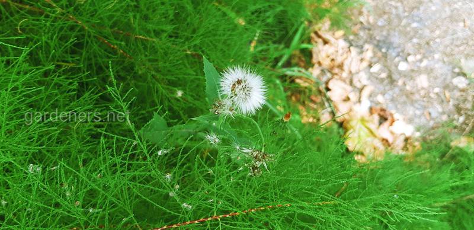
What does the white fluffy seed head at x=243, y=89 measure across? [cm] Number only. 3.2
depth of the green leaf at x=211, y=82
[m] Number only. 0.373
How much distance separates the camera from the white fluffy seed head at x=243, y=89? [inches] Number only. 13.8
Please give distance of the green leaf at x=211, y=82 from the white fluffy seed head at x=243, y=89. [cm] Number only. 3.2
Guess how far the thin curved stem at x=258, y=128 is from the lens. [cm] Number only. 34.9
